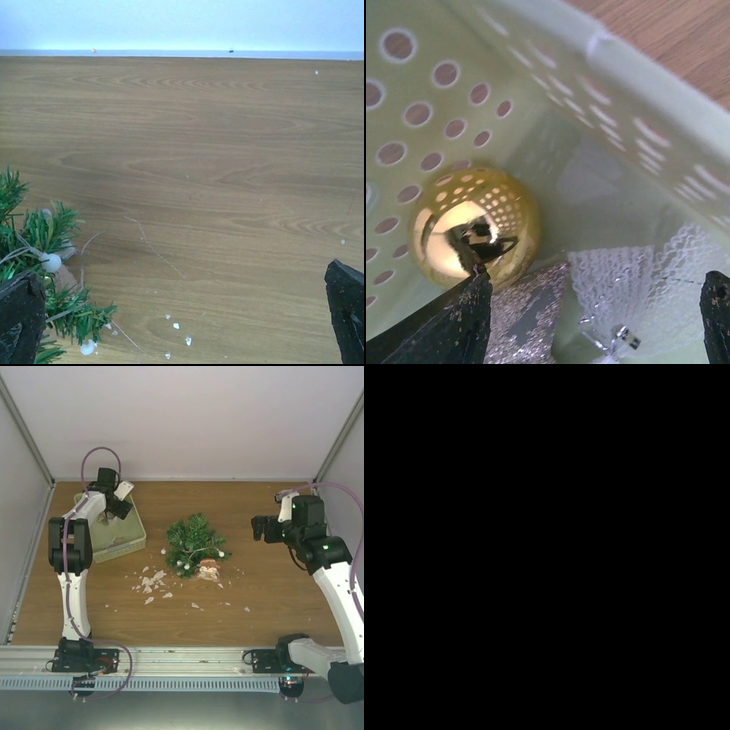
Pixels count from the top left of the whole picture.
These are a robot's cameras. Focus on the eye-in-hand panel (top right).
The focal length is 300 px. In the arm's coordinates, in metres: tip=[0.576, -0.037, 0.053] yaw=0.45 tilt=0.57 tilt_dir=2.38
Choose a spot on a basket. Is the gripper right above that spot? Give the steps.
Basket: at (670, 144)
Where the gripper would land: (611, 273)
Offset right in the picture ≈ 0.024 m
Offset up in the picture ≈ 0.038 m
Picture right, in the arm's axes = (cos(yaw), sin(yaw)) = (cos(0.45), sin(0.45)) = (0.900, 0.435)
Picture up, in the arm's axes = (-sin(yaw), cos(yaw)) = (-0.435, 0.900)
Move = offset right · picture right + offset up · picture up = 0.024 · (0.900, 0.435) + 0.038 · (-0.435, 0.900) = (0.005, 0.045) m
Goal = tip + move = (0.576, -0.037) + (0.005, 0.045) = (0.581, 0.008) m
Distance to move = √(0.005² + 0.045²) = 0.045 m
Lined up (within 0.02 m)? 0.045 ≥ 0.02, so no
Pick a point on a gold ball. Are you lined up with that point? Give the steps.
Gold ball: at (473, 231)
Where the gripper would land: (611, 273)
Offset right in the picture ≈ -0.041 m
Offset up in the picture ≈ 0.019 m
Picture right, in the arm's axes = (cos(yaw), sin(yaw)) = (cos(0.45), sin(0.45)) = (0.900, 0.435)
Picture up, in the arm's axes = (-sin(yaw), cos(yaw)) = (-0.435, 0.900)
Move = offset right · picture right + offset up · picture up = -0.041 · (0.900, 0.435) + 0.019 · (-0.435, 0.900) = (-0.045, -0.001) m
Goal = tip + move = (0.576, -0.037) + (-0.045, -0.001) = (0.531, -0.038) m
Distance to move = √((-0.045)² + (-0.001)²) = 0.045 m
Lined up (within 0.02 m)? 0.045 ≥ 0.02, so no
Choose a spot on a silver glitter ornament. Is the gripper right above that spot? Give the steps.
Silver glitter ornament: at (522, 311)
Where the gripper would land: (611, 273)
Offset right in the picture ≈ -0.035 m
Offset up in the picture ≈ -0.014 m
Picture right, in the arm's axes = (cos(yaw), sin(yaw)) = (cos(0.45), sin(0.45)) = (0.900, 0.435)
Picture up, in the arm's axes = (-sin(yaw), cos(yaw)) = (-0.435, 0.900)
Move = offset right · picture right + offset up · picture up = -0.035 · (0.900, 0.435) + (-0.014) · (-0.435, 0.900) = (-0.025, -0.028) m
Goal = tip + move = (0.576, -0.037) + (-0.025, -0.028) = (0.551, -0.065) m
Distance to move = √((-0.025)² + (-0.028)²) = 0.038 m
Lined up (within 0.02 m)? 0.038 ≥ 0.02, so no
